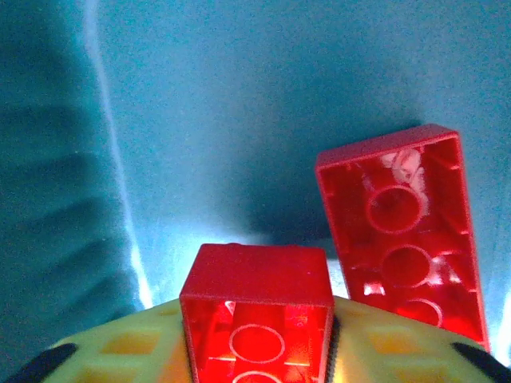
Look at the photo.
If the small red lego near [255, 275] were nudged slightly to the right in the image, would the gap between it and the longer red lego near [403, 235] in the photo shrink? yes
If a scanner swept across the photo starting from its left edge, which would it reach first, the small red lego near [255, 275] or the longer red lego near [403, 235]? the small red lego
